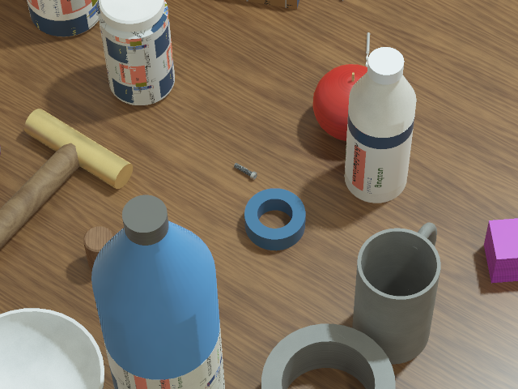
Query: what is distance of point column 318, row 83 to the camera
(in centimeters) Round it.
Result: About 136 centimetres.
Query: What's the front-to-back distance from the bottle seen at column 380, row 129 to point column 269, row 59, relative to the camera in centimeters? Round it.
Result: It's 19 centimetres deeper.
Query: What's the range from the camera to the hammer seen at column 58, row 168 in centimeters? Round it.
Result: 134 centimetres or so.
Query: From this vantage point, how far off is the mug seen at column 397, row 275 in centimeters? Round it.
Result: About 125 centimetres.
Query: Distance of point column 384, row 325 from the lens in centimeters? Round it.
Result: That's 119 centimetres.
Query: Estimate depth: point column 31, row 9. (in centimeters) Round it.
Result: Somewhere near 144 centimetres.
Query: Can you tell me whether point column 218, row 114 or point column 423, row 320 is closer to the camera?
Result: Should be point column 423, row 320.
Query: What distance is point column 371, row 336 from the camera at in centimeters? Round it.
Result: I'd estimate 122 centimetres.
